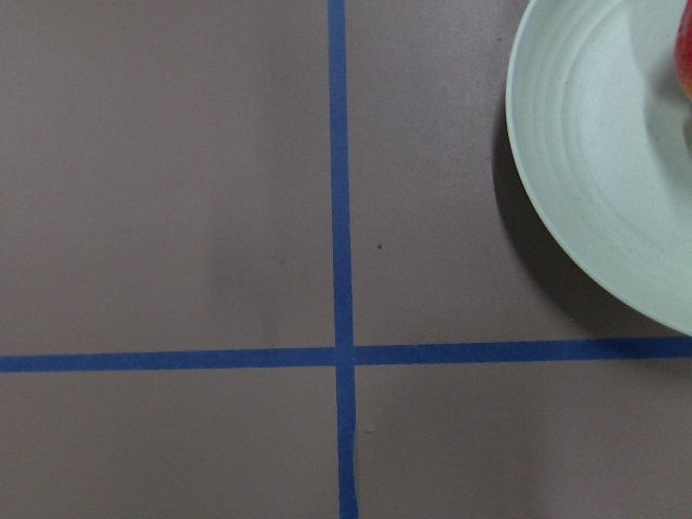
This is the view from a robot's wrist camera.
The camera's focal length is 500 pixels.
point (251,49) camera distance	29.6 cm
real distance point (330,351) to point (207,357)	7.1 cm
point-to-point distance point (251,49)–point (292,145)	6.6 cm
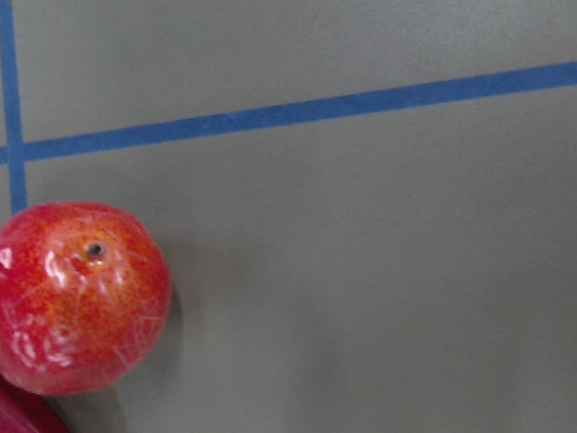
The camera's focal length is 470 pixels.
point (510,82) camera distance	20.5 cm
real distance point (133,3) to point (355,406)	22.8 cm
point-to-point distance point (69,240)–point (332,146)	11.8 cm
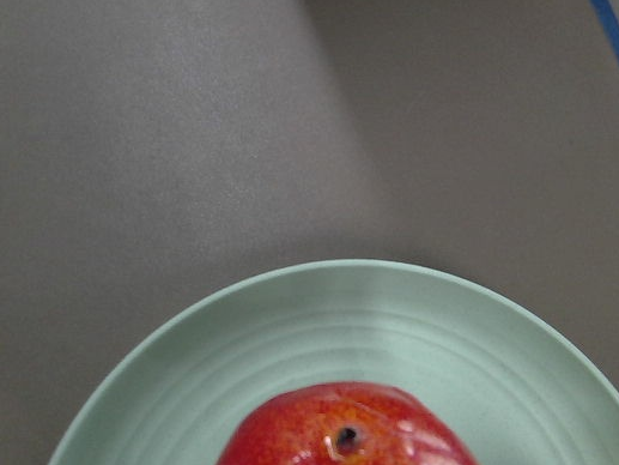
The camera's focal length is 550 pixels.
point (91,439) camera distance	18.7 cm
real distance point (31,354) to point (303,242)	11.8 cm
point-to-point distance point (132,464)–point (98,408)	2.4 cm
